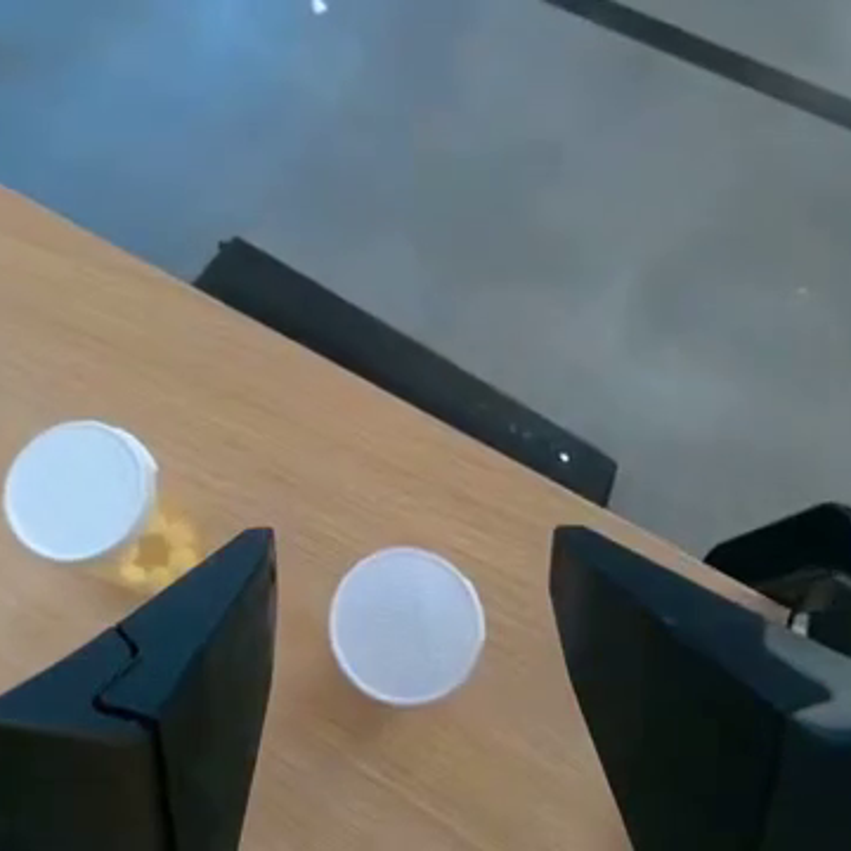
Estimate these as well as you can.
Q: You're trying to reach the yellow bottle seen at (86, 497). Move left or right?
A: left
